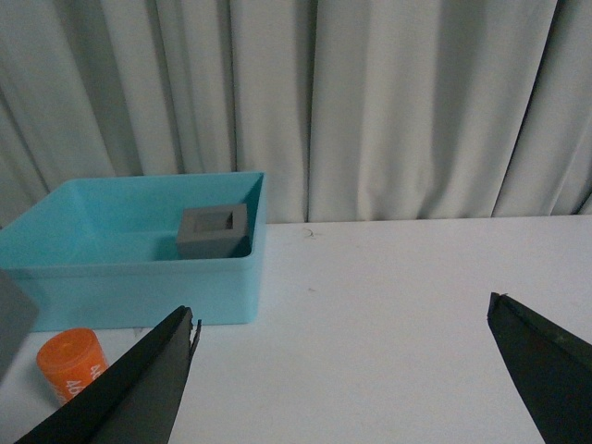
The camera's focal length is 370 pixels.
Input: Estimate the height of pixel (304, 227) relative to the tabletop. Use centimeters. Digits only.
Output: 0.0
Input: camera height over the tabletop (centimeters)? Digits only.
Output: 32.8
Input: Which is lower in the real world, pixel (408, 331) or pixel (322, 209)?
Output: pixel (408, 331)
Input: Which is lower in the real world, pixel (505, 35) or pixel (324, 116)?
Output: pixel (324, 116)
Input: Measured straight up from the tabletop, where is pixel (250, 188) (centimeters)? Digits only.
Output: 7.7
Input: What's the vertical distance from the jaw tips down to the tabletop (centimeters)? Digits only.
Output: 25.6
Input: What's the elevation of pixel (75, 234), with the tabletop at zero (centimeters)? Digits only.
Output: 2.8
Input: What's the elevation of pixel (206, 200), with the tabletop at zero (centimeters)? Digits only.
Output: 6.0
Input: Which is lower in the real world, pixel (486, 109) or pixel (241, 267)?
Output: pixel (241, 267)
